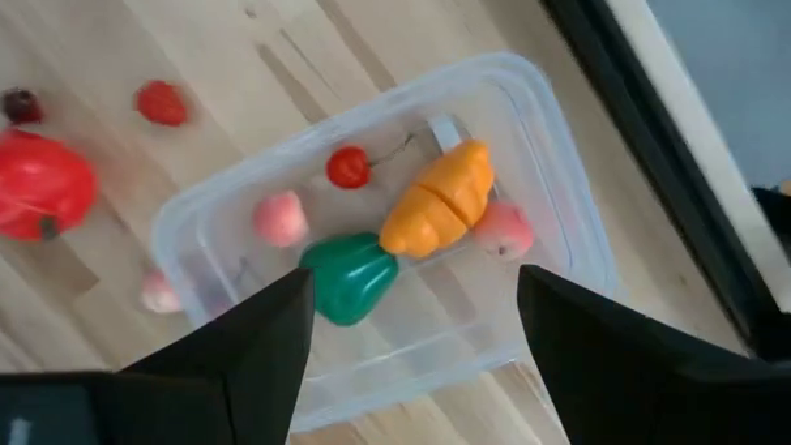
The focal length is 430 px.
**Question:** Looking at this frame, how far are the fingertips from the tupperware located at [432, 317]? (Unit: cm) Leave out the unit.
**Answer:** 17.2

**Question:** How far to the side of the end effector does the red cherry located at [346, 167] lie? (Unit: cm) Leave out the unit. Count right as positive.
**Answer:** -3.0

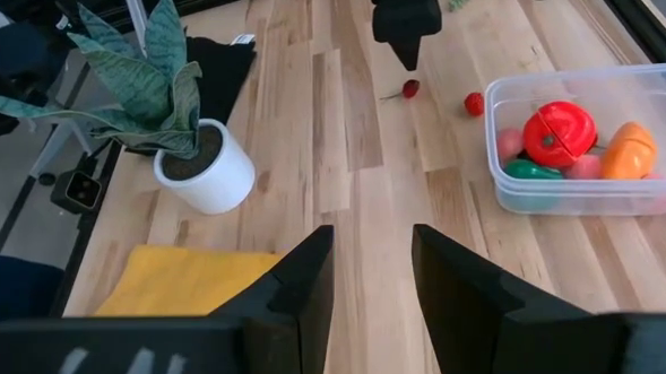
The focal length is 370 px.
**Question:** Looking at this frame, how far are the fingertips from the white pot located at [206, 171]? (Unit: cm) Leave out the unit.
**Answer:** 33.0

**Question:** How far to the side of the end effector does the cherry located at [411, 88] lie? (Unit: cm) Leave out the unit. Count right as positive.
**Answer:** +7.5

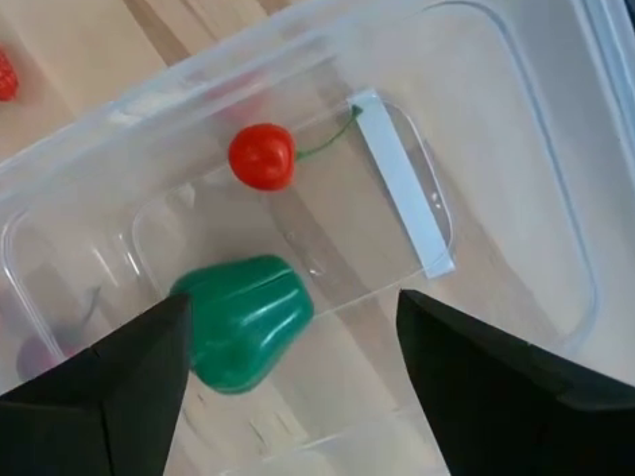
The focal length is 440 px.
**Question:** Looking at this frame, how far are the fingertips from the tupperware located at [521, 166]? (Unit: cm) Leave out the unit.
**Answer:** 12.9

